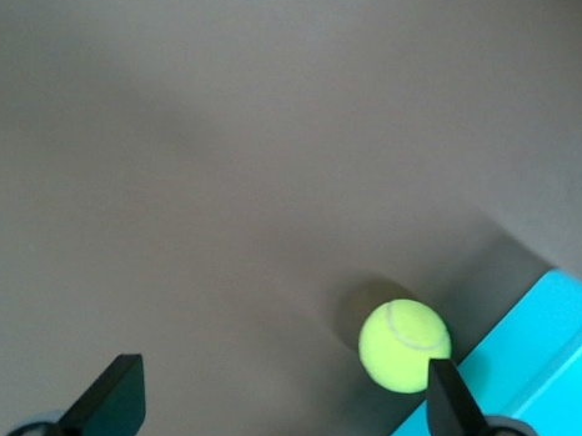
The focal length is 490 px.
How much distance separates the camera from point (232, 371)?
1.343 ft

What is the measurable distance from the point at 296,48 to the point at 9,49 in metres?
0.211

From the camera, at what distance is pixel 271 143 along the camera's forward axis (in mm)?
361

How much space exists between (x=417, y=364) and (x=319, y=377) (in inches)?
3.98

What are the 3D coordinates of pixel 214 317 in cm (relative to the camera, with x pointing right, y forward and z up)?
(-6.1, 39.9, -8.0)

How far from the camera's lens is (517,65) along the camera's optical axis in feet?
1.096

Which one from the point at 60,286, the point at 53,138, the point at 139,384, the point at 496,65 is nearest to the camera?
the point at 139,384

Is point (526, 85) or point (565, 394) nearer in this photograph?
point (526, 85)

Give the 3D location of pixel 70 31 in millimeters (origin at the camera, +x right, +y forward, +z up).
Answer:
(-160, 353, 135)

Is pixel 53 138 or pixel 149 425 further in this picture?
pixel 149 425

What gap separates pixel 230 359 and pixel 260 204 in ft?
0.437

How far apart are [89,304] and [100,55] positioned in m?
0.196

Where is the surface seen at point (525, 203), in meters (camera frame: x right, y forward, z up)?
(0.179, 0.357, 0.011)

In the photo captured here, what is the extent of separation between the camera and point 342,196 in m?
0.367

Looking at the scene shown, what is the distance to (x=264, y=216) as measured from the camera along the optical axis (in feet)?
1.232

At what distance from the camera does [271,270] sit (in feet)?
1.265

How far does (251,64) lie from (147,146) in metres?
0.100

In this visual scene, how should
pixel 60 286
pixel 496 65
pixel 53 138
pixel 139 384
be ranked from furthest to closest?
pixel 60 286 → pixel 53 138 → pixel 496 65 → pixel 139 384

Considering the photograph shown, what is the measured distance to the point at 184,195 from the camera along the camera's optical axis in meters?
0.376

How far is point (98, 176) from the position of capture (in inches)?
14.86

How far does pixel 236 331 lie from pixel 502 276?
0.217 metres

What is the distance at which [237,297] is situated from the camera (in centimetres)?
39.3

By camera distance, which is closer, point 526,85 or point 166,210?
point 526,85
